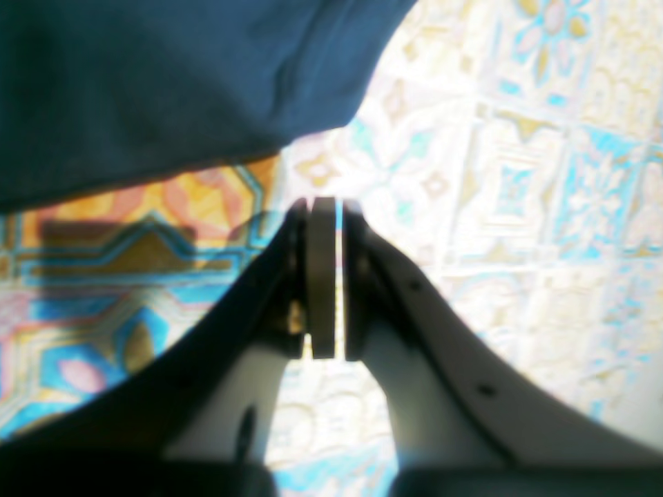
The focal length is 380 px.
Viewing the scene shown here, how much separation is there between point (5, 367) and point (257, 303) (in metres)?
0.094

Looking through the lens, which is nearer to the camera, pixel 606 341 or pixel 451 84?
pixel 451 84

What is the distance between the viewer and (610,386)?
33.3 centimetres

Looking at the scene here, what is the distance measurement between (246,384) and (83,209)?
0.083 metres

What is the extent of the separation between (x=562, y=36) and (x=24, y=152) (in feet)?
0.809

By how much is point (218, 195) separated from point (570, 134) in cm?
20.9

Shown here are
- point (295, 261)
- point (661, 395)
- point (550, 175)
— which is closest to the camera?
point (295, 261)

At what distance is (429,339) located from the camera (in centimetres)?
6.7

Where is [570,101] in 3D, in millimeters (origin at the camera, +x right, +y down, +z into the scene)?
(138, -85, 218)

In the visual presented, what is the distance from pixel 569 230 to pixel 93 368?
0.270m

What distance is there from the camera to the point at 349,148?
0.505 feet

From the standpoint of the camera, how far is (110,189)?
0.381 feet

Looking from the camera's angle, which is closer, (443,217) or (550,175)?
(443,217)

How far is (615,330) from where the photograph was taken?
1.029 ft

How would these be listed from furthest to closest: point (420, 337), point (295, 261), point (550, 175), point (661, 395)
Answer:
1. point (661, 395)
2. point (550, 175)
3. point (295, 261)
4. point (420, 337)

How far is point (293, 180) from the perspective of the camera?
14.5 cm

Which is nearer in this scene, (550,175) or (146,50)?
(146,50)

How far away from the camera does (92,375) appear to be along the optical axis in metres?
0.125

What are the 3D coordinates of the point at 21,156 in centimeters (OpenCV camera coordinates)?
(-8.6, -2.6, 10.4)

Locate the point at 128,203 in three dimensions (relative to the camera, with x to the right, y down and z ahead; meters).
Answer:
(-0.064, -0.014, 0.120)

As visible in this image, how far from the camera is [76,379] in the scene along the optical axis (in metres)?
0.123

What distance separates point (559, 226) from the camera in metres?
0.240

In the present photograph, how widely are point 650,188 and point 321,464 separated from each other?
0.311 m
